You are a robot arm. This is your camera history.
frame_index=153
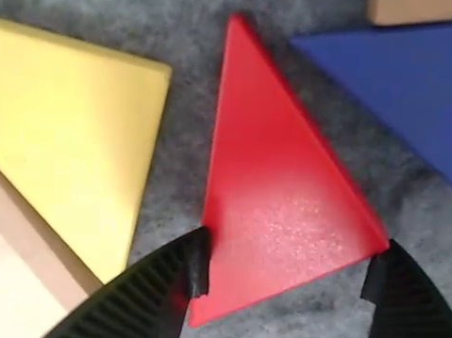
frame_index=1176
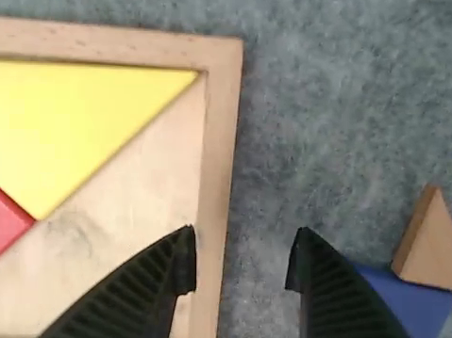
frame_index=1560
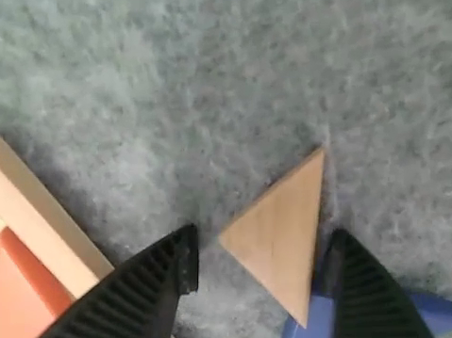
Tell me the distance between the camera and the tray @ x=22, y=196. It's 10.6cm away.
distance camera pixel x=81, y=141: 11.0cm, roughly.
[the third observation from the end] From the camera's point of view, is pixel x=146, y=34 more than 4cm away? yes
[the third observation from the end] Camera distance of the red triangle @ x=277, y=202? The red triangle @ x=277, y=202 sits about 10.7cm away.
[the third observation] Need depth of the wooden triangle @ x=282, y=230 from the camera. It's roughly 10.9cm from the lens.
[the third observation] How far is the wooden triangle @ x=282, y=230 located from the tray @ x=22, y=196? Looks like 6.5cm.
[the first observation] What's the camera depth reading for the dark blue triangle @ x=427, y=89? 9.4cm from the camera.
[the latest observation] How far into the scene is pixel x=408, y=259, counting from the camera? It's 12.1cm away.
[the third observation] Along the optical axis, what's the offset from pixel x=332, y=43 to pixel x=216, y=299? About 3.1cm further away.
